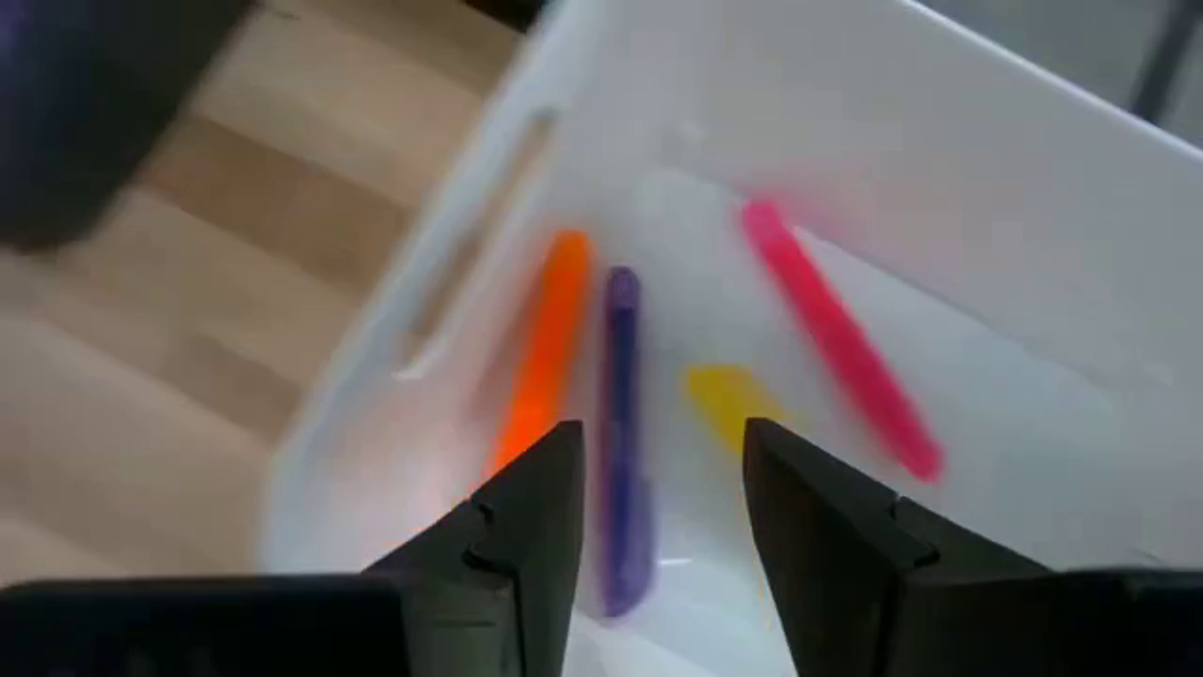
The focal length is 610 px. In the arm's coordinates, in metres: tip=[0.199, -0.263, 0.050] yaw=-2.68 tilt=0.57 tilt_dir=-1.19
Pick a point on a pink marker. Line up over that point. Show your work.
Pink marker: pixel (841, 343)
Where the gripper would land: (642, 451)
Gap right in the picture: about 0.056 m
Gap up in the picture: about 0.030 m
Picture right, in the arm's axes = (cos(yaw), sin(yaw)) = (cos(-2.68), sin(-2.68)) = (-0.895, -0.445)
Picture up, in the arm's axes = (-sin(yaw), cos(yaw)) = (0.445, -0.895)
Move = gap right * picture right + gap up * picture up = 0.056 * (-0.895, -0.445) + 0.030 * (0.445, -0.895) = (-0.037, -0.052) m
Goal = tip + move = (0.199, -0.263) + (-0.037, -0.052) = (0.162, -0.315) m
Length of the move = sqrt((-0.037)^2 + (-0.052)^2) = 0.064 m
Lined up to begin with (within 0.02 m)? 0.064 >= 0.02, so no
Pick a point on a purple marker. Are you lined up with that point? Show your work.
Purple marker: pixel (624, 433)
Where the gripper would land: (642, 451)
Gap right in the picture: about -0.005 m
Gap up in the picture: about 0.005 m
Picture right, in the arm's axes = (cos(yaw), sin(yaw)) = (cos(-2.68), sin(-2.68)) = (-0.895, -0.445)
Picture up, in the arm's axes = (-sin(yaw), cos(yaw)) = (0.445, -0.895)
Move = gap right * picture right + gap up * picture up = -0.005 * (-0.895, -0.445) + 0.005 * (0.445, -0.895) = (0.007, -0.002) m
Goal = tip + move = (0.199, -0.263) + (0.007, -0.002) = (0.206, -0.265) m
Length of the move = sqrt(0.007^2 + (-0.002)^2) = 0.007 m
Lined up (within 0.02 m)? 0.007 < 0.02, so yes
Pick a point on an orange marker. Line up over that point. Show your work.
Orange marker: pixel (542, 358)
Where the gripper would land: (642, 451)
Gap right in the picture: about -0.027 m
Gap up in the picture: about 0.024 m
Picture right, in the arm's axes = (cos(yaw), sin(yaw)) = (cos(-2.68), sin(-2.68)) = (-0.895, -0.445)
Picture up, in the arm's axes = (-sin(yaw), cos(yaw)) = (0.445, -0.895)
Move = gap right * picture right + gap up * picture up = -0.027 * (-0.895, -0.445) + 0.024 * (0.445, -0.895) = (0.035, -0.009) m
Goal = tip + move = (0.199, -0.263) + (0.035, -0.009) = (0.234, -0.272) m
Length of the move = sqrt(0.035^2 + (-0.009)^2) = 0.036 m
Lined up to begin with (within 0.02 m)? 0.036 >= 0.02, so no
